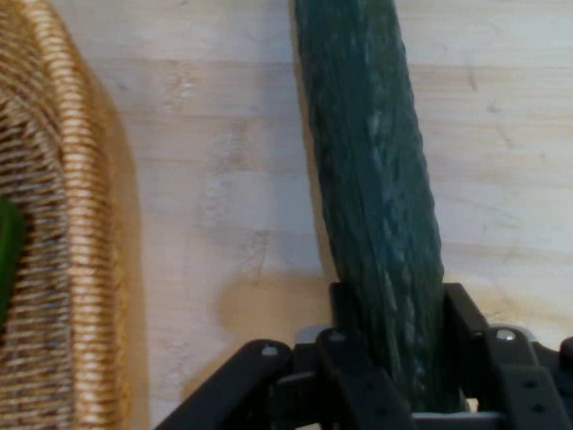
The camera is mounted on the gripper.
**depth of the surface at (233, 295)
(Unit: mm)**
239

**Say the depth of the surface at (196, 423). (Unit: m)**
0.109

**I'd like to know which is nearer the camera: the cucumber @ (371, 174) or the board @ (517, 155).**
cucumber

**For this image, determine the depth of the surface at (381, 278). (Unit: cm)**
15.9

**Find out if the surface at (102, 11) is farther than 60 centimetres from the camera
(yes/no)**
no

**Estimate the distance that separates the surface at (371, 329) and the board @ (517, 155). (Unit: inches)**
4.3

